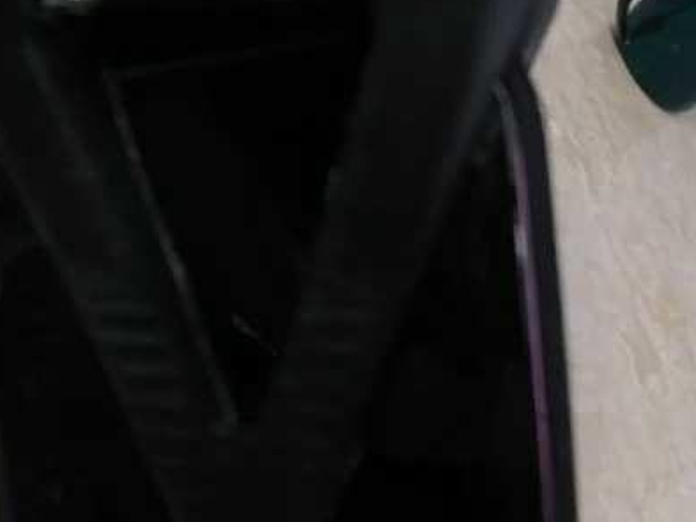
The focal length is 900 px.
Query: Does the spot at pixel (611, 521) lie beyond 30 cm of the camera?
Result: Yes
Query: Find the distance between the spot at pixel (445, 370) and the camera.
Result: 9.7 cm
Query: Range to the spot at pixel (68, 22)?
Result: 9.0 cm
